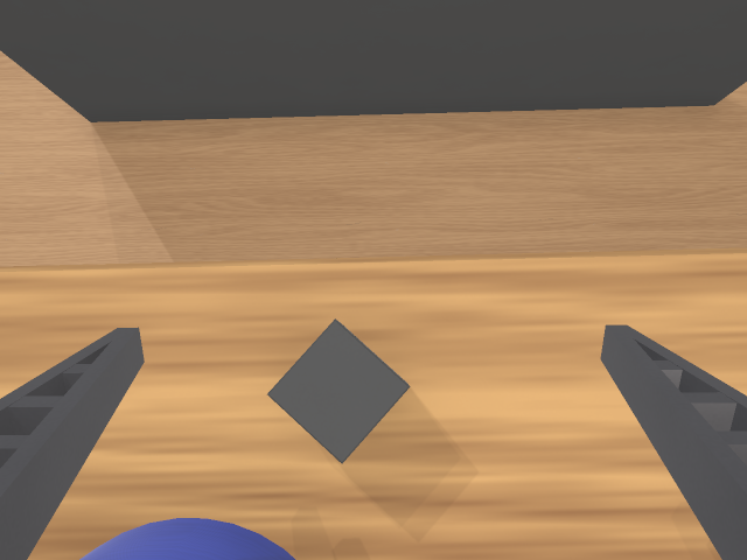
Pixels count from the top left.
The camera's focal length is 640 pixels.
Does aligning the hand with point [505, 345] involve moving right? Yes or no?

yes

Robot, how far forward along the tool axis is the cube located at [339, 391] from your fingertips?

~2.0 centimetres

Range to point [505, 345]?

~19.7 centimetres

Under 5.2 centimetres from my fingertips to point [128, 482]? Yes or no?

no

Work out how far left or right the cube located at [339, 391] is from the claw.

left: 0.9 centimetres

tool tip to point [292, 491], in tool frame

left: 2.4 centimetres, down: 6.6 centimetres, forward: 2.9 centimetres

